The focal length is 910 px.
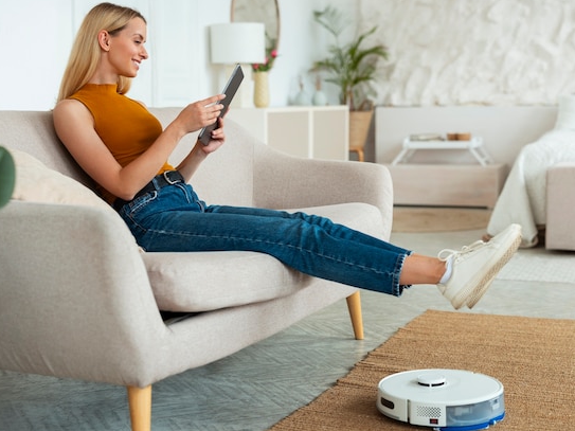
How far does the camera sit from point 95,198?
2169mm

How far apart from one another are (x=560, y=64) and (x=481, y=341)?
14.8 feet

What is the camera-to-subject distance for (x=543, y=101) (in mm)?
6850

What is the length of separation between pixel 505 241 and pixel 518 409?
397 millimetres

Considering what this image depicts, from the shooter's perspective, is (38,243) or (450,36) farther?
(450,36)

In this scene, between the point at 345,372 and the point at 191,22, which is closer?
the point at 345,372

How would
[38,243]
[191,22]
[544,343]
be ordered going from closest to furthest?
[38,243], [544,343], [191,22]

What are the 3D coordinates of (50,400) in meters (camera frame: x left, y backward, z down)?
(0.61, -2.36, 0.48)

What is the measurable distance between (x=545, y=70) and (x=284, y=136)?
227 centimetres

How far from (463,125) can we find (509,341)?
4447 mm

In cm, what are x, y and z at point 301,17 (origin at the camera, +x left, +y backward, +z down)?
(-10, -691, -151)

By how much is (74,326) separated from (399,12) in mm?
5883

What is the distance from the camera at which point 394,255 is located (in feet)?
6.97

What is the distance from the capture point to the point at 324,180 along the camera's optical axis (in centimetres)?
306

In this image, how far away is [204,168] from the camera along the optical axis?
3.01 m

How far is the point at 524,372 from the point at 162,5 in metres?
3.33

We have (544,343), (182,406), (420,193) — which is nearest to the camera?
(182,406)

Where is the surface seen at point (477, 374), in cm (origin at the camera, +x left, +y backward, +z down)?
(-45, -216, 38)

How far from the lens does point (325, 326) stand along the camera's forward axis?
10.3ft

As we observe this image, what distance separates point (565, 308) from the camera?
3349 mm

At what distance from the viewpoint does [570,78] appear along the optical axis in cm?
677

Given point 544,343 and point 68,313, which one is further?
point 544,343

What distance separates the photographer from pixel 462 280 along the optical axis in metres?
2.15
